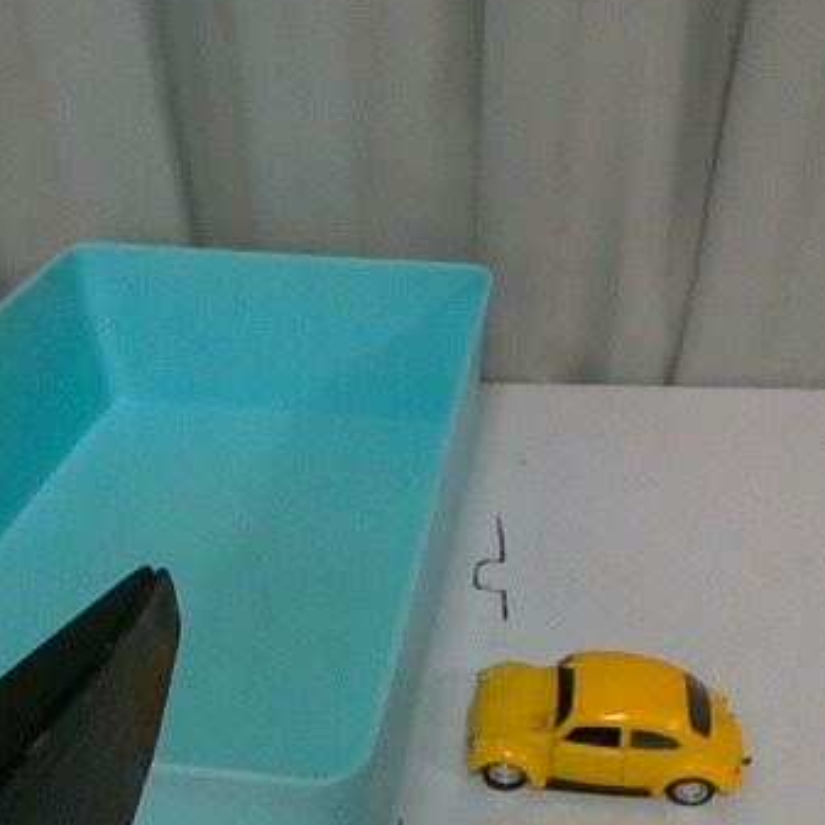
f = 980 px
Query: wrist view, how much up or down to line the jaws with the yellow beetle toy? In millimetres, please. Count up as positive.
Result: -221
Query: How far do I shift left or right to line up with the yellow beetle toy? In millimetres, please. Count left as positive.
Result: -45
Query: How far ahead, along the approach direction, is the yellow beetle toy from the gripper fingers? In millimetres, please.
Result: 165
